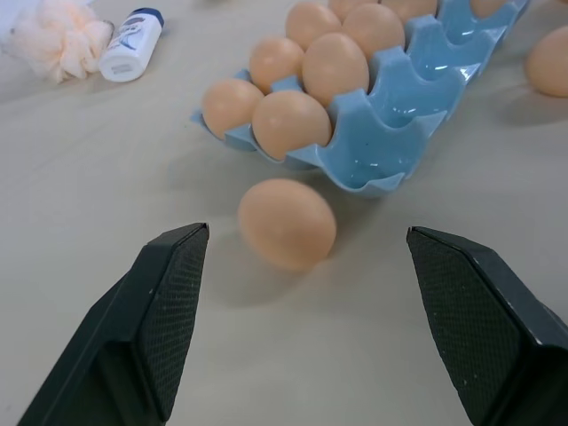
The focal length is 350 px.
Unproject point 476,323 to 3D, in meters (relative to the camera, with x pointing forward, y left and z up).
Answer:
(0.068, -0.038, -0.022)

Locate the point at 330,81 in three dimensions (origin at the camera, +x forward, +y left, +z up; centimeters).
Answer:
(20.1, -2.7, 7.6)

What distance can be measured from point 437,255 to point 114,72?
39.6 cm

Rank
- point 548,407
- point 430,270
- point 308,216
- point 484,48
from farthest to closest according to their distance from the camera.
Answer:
point 484,48 → point 308,216 → point 430,270 → point 548,407

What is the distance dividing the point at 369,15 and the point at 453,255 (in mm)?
203

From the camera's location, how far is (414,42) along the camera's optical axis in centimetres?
22.5

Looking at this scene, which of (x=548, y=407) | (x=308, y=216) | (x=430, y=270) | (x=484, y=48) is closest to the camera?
(x=548, y=407)

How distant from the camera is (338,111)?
191 millimetres

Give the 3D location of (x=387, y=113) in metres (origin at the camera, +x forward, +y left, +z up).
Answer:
(0.205, -0.061, 0.059)

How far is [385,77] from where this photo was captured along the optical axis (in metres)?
0.204

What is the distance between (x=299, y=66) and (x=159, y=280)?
0.194m

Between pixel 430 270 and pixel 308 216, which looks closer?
pixel 430 270

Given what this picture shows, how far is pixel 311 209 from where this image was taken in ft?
0.530

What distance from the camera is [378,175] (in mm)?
191

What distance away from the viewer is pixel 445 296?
80 mm

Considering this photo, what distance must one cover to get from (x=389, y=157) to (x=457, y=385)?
0.447 feet

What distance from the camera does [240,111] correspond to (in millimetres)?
212

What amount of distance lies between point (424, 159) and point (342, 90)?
62mm

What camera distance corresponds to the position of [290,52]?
22.1 cm

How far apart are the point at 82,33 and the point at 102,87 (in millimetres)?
64

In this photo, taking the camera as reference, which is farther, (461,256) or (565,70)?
(565,70)

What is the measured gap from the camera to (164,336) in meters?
0.067

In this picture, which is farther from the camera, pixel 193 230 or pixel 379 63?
pixel 379 63
